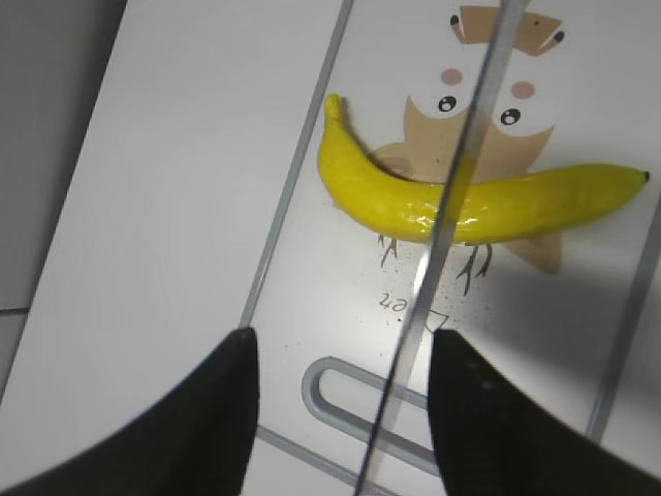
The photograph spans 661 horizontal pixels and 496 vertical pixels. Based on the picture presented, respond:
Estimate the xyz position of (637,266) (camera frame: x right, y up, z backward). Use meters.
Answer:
(0.162, -0.018, -0.272)

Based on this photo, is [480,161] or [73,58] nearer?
[480,161]

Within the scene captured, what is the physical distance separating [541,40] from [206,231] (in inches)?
9.96

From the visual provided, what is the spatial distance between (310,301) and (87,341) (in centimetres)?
19.4

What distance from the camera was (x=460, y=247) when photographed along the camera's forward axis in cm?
30.1

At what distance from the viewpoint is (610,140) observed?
0.282 metres

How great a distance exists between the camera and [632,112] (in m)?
0.280

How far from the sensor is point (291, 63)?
35.9 centimetres

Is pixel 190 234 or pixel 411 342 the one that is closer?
pixel 411 342

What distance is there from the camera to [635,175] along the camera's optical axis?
0.850ft

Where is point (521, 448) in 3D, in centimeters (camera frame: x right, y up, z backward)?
(2.6, -3.0, -7.2)

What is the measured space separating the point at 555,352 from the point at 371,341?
0.342ft

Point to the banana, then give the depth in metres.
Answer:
(392, 202), 0.285 metres

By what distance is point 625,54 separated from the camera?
284mm

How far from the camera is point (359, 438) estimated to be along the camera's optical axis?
1.023 feet

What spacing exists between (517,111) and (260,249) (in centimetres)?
18.7

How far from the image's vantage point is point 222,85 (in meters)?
0.378

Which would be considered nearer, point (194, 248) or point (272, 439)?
point (272, 439)

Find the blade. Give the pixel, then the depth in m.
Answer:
(453, 187), 0.273 m
